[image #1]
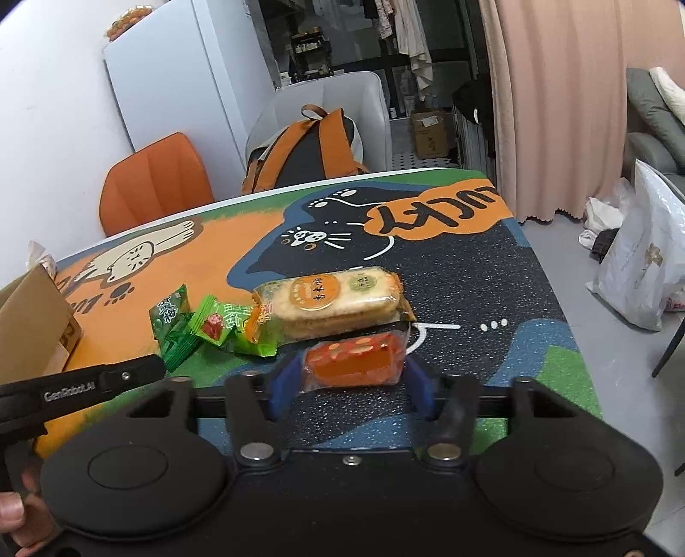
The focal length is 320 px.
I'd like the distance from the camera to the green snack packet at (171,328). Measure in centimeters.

19.8

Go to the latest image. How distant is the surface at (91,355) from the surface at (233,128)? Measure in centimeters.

98.3

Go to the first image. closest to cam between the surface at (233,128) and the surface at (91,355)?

surface at (91,355)

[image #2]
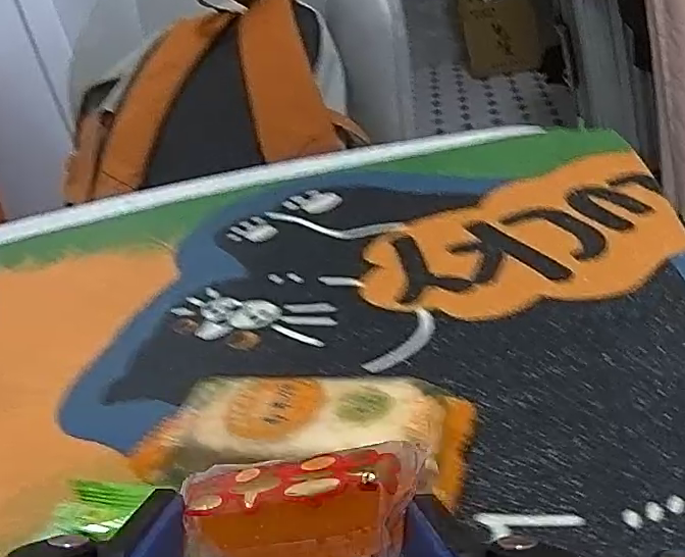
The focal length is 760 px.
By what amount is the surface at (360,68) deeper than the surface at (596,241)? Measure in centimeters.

42.5

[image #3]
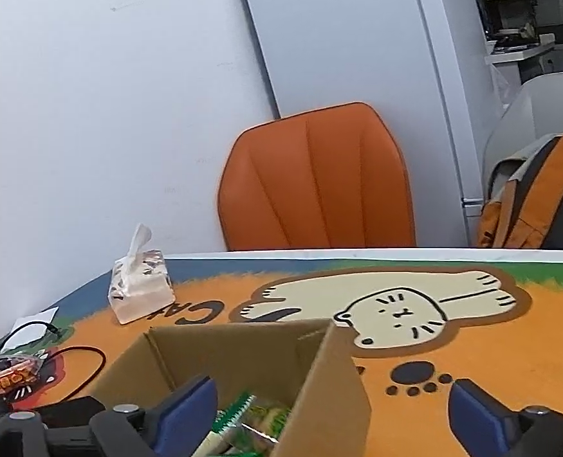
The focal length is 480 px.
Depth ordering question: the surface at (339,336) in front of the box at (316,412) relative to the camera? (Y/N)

N

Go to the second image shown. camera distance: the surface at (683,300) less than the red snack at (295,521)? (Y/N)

N

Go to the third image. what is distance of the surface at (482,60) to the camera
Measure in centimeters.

126.2

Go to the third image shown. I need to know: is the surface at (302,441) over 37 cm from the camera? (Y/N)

N

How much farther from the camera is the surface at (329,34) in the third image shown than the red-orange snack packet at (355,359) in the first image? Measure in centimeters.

103.2

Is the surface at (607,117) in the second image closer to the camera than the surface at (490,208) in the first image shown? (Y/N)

N

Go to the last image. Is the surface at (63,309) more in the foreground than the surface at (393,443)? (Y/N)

N

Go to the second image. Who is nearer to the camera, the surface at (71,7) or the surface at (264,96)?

surface at (264,96)

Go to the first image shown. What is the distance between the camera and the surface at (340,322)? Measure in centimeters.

18.9

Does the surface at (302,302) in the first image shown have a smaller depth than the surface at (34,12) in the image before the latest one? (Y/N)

Y

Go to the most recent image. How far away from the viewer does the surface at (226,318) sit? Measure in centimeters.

57.2

